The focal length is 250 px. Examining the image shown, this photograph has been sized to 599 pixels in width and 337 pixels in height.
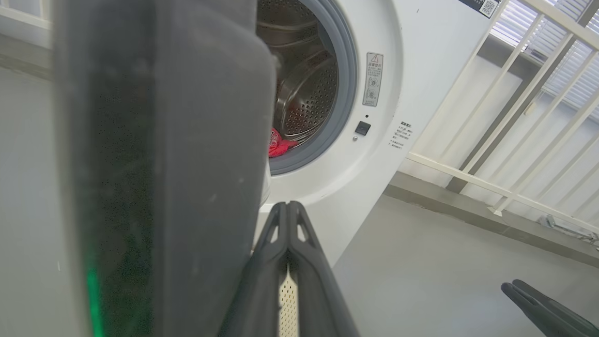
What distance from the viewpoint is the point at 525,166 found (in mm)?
1397

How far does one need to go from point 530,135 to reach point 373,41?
4.682ft

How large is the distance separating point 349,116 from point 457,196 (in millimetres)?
1391

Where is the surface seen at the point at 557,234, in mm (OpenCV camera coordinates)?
(1568, 398, 1505)

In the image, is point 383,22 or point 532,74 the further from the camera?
point 532,74

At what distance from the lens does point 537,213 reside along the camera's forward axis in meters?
1.498

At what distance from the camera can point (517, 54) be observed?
3.950 feet

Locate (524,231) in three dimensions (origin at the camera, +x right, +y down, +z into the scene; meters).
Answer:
(1.264, 0.355, 1.407)

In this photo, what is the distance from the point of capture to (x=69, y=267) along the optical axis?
0.451 meters

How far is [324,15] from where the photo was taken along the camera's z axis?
0.370m

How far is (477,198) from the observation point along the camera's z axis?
152.1cm

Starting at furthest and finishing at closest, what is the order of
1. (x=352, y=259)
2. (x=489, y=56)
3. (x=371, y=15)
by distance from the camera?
(x=489, y=56)
(x=352, y=259)
(x=371, y=15)

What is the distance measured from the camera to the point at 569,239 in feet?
4.959

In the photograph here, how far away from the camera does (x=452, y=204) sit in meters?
1.408

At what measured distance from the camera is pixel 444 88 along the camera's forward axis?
390 millimetres

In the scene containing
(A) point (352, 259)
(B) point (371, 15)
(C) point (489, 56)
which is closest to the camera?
(B) point (371, 15)

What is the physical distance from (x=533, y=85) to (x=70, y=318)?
1.871 metres

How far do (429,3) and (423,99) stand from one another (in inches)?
5.03

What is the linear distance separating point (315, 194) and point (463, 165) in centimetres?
130.0

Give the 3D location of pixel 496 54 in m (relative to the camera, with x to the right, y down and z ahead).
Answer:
(0.921, -0.534, 1.219)

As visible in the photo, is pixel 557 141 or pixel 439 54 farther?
pixel 557 141

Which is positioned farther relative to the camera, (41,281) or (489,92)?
(489,92)

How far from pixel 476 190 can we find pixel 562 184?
446 millimetres
